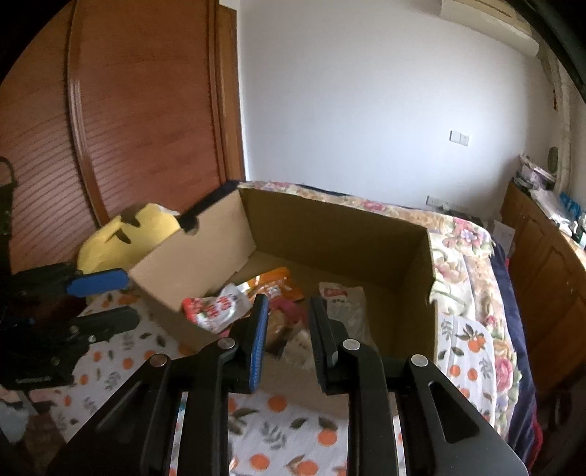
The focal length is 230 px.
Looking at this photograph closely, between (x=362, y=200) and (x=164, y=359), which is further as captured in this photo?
(x=362, y=200)

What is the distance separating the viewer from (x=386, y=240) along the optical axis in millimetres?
301

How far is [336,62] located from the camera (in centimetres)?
133.1

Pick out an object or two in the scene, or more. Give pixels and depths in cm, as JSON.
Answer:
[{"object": "wooden wardrobe", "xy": [147, 110], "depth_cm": 61.9}, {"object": "open cardboard box", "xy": [330, 234], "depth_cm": 34.0}, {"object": "yellow plush", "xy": [125, 234], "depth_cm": 55.0}, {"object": "floral cover", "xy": [469, 249], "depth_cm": 80.7}, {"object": "orange packet", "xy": [275, 286], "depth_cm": 33.5}, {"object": "pale packet", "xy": [341, 304], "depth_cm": 30.3}]

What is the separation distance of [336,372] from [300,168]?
2.109m

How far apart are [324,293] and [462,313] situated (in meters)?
0.597

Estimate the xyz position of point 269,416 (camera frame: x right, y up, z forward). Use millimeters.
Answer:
(-19, -192, 193)

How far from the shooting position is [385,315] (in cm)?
29.9

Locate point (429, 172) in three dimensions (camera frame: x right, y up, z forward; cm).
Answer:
(117.7, 57.9, 152.9)

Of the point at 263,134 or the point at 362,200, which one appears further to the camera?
the point at 263,134

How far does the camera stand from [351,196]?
122.4cm

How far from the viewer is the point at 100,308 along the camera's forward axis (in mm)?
294

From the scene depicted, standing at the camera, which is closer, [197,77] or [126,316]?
[126,316]

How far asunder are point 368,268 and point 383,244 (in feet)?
0.168

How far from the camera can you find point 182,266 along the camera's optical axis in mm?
277

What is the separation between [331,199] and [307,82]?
3.798 feet

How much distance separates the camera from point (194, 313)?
0.881 ft

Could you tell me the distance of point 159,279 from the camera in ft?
0.796
